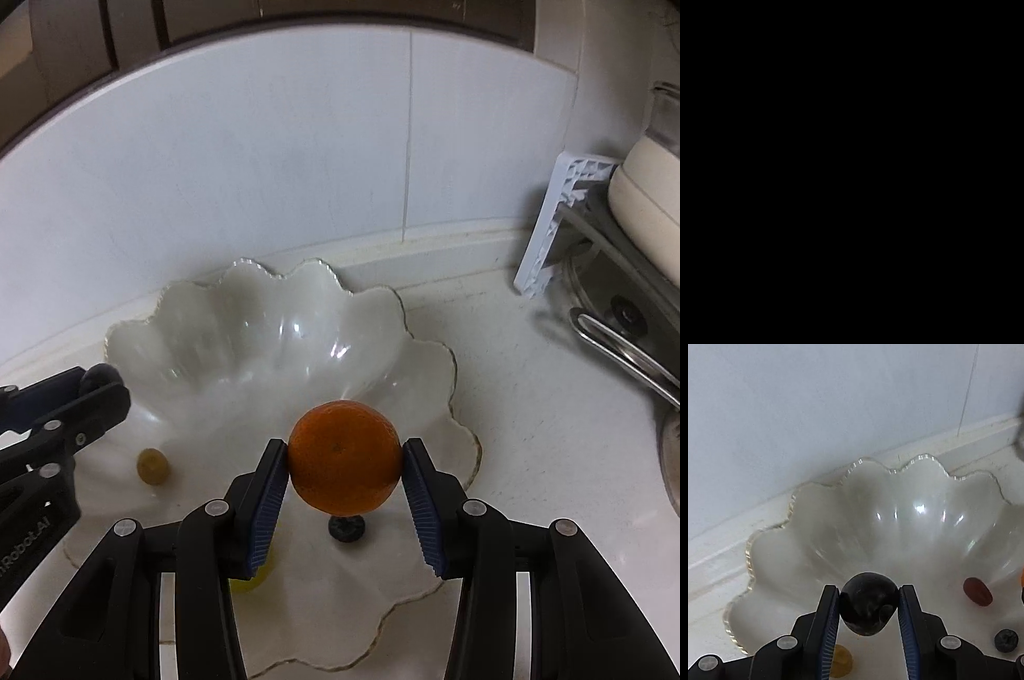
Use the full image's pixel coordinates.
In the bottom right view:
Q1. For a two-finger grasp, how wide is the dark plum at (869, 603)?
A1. 2.6 cm

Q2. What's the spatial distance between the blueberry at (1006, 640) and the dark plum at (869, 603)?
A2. 16.3 cm

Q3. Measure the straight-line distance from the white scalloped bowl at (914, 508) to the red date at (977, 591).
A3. 10.3 cm

